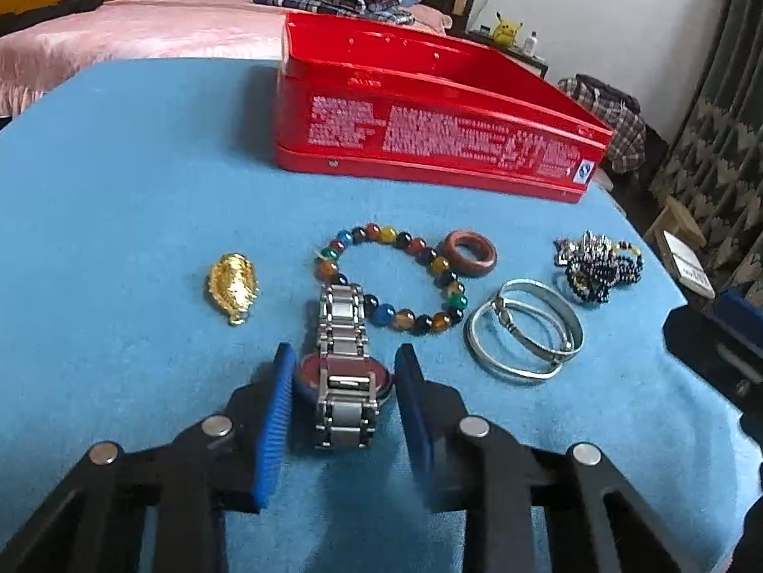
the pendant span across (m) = 0.019
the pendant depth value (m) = 0.139
